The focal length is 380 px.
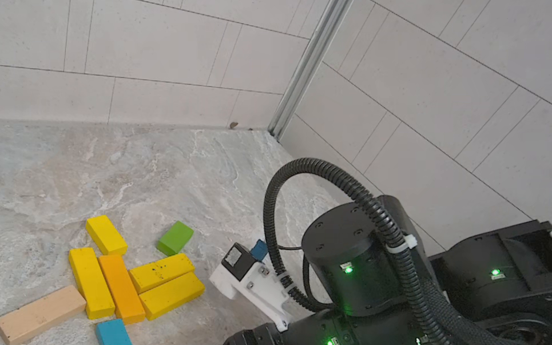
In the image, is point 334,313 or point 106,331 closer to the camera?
point 334,313

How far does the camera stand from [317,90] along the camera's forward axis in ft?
3.283

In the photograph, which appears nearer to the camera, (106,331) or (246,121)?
(106,331)

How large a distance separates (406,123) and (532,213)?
0.835 feet

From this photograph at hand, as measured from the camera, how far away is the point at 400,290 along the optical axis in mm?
285

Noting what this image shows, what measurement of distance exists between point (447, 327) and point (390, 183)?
0.642 m

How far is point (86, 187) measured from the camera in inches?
20.65

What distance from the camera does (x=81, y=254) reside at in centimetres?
41.3

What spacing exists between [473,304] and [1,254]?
44.1 centimetres

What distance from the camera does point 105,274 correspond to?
41.2 centimetres

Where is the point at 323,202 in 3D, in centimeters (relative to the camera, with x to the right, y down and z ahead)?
(9.0, 6.5, 83.8)

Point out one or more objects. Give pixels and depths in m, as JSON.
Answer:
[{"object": "spare yellows", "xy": [90, 280], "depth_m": 0.391}, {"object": "green block", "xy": [175, 238], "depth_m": 0.520}]

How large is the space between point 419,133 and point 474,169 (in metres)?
0.117

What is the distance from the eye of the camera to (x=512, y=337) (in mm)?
267

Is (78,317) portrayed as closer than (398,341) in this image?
No

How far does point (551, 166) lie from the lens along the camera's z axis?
0.728 meters

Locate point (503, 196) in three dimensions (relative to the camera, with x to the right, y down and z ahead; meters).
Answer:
(0.369, 0.050, 0.765)

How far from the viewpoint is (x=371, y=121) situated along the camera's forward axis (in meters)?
0.916
